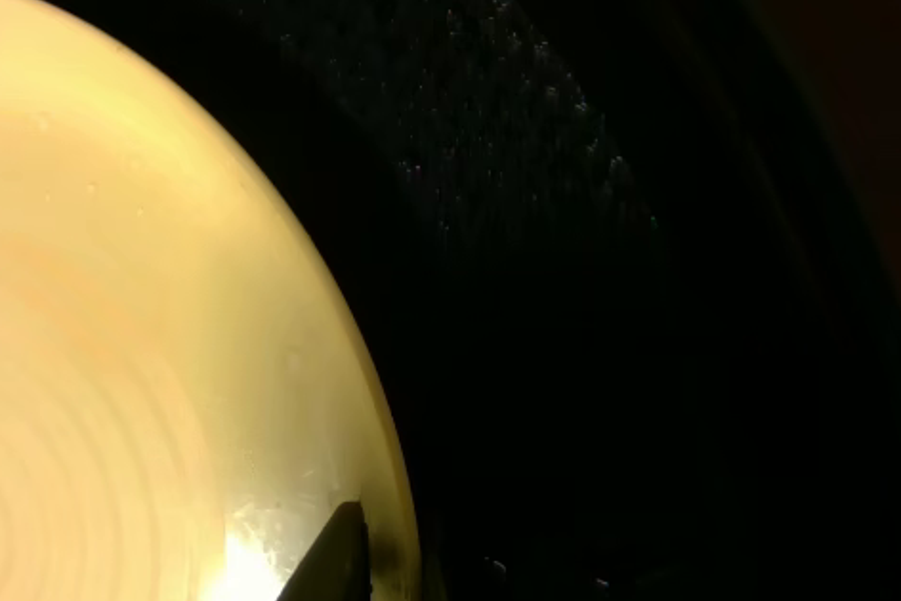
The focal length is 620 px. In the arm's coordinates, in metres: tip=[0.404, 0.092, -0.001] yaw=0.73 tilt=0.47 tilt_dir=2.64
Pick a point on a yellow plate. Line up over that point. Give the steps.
Yellow plate: at (31, 373)
Going straight down, the gripper lands at: (389, 546)
Gap right in the picture ≈ -0.062 m
Gap up in the picture ≈ 0.028 m
Picture right, in the arm's axes = (cos(yaw), sin(yaw)) = (cos(0.73), sin(0.73)) = (0.745, 0.667)
Picture up, in the arm's axes = (-sin(yaw), cos(yaw)) = (-0.667, 0.745)
Move = gap right · picture right + gap up · picture up = -0.062 · (0.745, 0.667) + 0.028 · (-0.667, 0.745) = (-0.065, -0.020) m
Goal = tip + move = (0.404, 0.092) + (-0.065, -0.020) = (0.339, 0.072) m
Distance to move = √((-0.065)² + (-0.020)²) = 0.068 m
Lined up before moving (within 0.02 m)? 0.068 ≥ 0.02, so no
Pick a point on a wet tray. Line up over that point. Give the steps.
Wet tray: at (640, 373)
Going straight down, the gripper lands at: (389, 546)
Gap right in the picture ≈ 0.039 m
Gap up in the picture ≈ 0.028 m
Picture right, in the arm's axes = (cos(yaw), sin(yaw)) = (cos(0.73), sin(0.73)) = (0.745, 0.667)
Picture up, in the arm's axes = (-sin(yaw), cos(yaw)) = (-0.667, 0.745)
Move = gap right · picture right + gap up · picture up = 0.039 · (0.745, 0.667) + 0.028 · (-0.667, 0.745) = (0.010, 0.047) m
Goal = tip + move = (0.404, 0.092) + (0.010, 0.047) = (0.414, 0.139) m
Distance to move = √(0.010² + 0.047²) = 0.048 m
Lined up before moving (within 0.02 m)? 0.048 ≥ 0.02, so no
